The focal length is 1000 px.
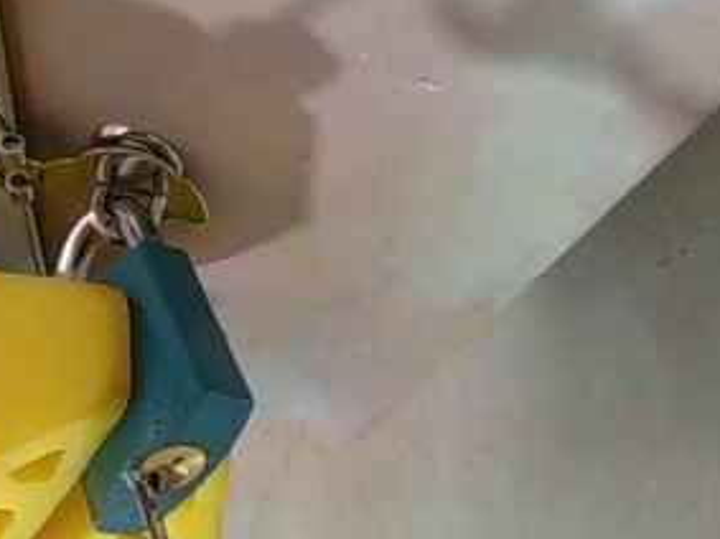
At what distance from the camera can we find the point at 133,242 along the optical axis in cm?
11.7

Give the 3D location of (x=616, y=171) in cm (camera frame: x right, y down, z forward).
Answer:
(2.6, -1.0, 10.9)

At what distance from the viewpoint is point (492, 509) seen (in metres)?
0.279

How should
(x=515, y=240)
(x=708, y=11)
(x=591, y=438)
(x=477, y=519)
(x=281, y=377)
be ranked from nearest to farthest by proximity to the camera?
(x=708, y=11) < (x=515, y=240) < (x=281, y=377) < (x=591, y=438) < (x=477, y=519)

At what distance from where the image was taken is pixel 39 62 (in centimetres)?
10.6

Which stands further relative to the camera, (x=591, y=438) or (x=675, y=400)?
(x=591, y=438)

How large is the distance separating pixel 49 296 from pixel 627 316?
0.152 m

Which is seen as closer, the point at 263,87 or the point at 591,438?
the point at 263,87

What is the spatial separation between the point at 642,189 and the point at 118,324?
5.90 inches

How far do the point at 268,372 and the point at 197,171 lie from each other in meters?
0.073

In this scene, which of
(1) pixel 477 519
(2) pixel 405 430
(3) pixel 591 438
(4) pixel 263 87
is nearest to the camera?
(4) pixel 263 87

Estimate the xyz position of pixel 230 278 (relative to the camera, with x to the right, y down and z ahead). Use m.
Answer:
(-0.020, 0.001, 0.153)

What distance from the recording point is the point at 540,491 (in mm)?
257

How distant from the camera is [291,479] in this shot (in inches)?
18.28

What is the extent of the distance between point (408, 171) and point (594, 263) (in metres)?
0.135

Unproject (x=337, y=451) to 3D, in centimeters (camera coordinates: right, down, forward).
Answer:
(-1.0, 7.3, 40.4)

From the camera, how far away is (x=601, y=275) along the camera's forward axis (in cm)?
24.0

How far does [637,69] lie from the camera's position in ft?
0.307

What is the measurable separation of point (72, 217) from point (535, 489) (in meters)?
0.162

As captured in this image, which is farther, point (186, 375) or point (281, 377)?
point (281, 377)

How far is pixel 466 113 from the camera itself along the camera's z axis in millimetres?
105

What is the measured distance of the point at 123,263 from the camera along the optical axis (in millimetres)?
113
